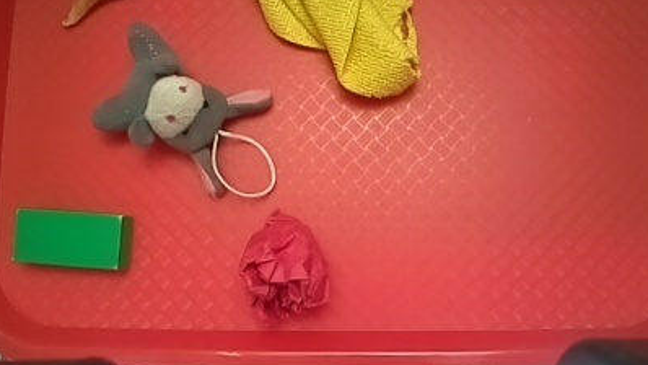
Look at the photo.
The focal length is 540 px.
> How wide do my fingers need to spread to hold the green block at (72,240)?
I'd say 31 mm.
> Report the longest visible dimension of the green block at (72,240).
Estimated 69 mm.
> How far is the green block at (72,240) from me, looking through this camera?
Somewhere near 300 mm.
